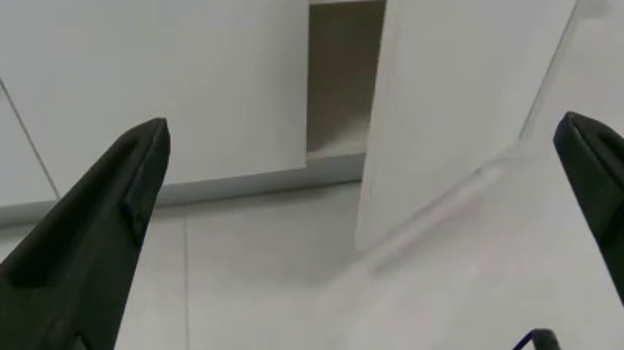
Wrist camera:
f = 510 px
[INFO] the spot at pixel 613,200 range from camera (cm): 10.5
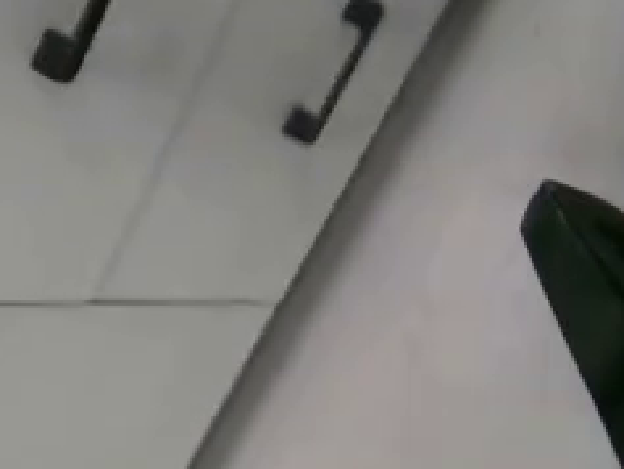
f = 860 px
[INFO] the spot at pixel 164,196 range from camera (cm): 48.0
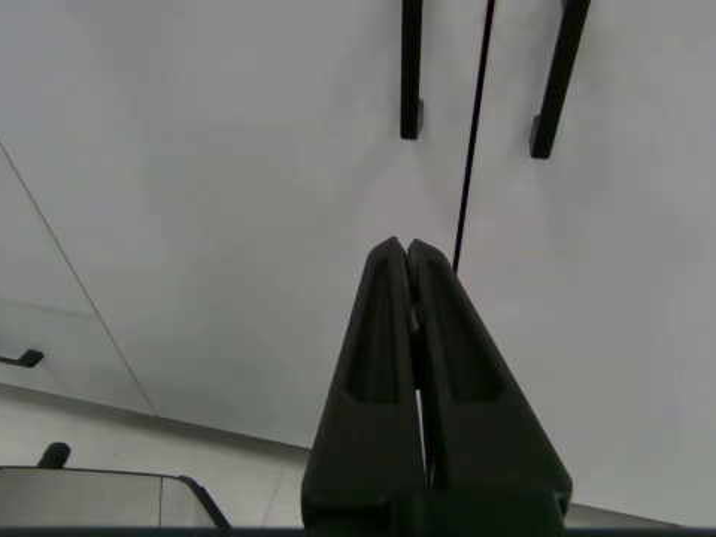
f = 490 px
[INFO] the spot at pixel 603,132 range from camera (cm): 27.4
